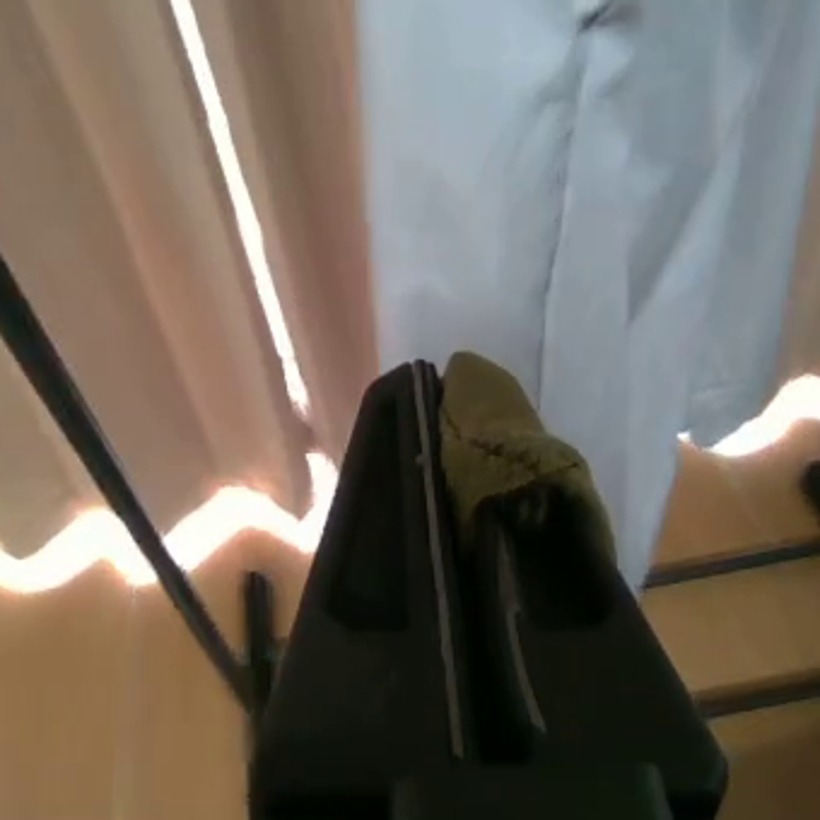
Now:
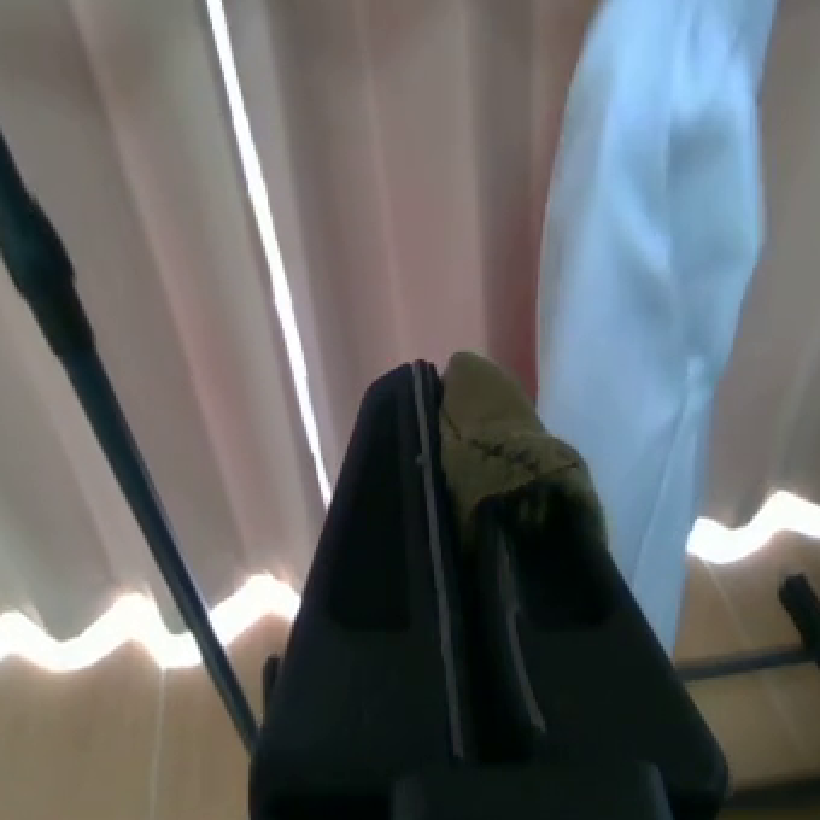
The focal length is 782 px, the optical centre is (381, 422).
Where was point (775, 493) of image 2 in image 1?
[793, 379]
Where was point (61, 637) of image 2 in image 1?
[20, 555]
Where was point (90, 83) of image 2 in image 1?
out of view
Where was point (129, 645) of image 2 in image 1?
[99, 564]
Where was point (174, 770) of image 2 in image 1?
[150, 696]
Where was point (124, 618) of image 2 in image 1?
[88, 534]
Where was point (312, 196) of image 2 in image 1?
[237, 7]
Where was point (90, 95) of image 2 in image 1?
out of view
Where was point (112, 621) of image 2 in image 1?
[75, 536]
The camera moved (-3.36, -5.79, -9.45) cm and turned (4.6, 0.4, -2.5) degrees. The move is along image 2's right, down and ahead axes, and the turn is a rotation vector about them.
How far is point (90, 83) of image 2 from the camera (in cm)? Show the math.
Match in image 1: out of view, so can't triangulate
Depth by eye ≈ 56.9 cm
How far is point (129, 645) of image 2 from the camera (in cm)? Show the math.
Match in image 1: (99, 564)
Lens distortion: small
Corrected for the turn = (99, 564) rotated by (-4.6, -0.4, 2.5) degrees = (80, 617)
Parallax in x = 80 − 129 = -49 px
Pixels from centre = 80 − 381 = -301 px
Depth = (focal length × move right − pixels from centre × move ahead) / parallax = (782 × (-3.36) − (-301) × (-9.45)) / (-49) = (-2627.52 − 2844.45) / (-49) = -5471.97 / (-49) = 111.7 cm
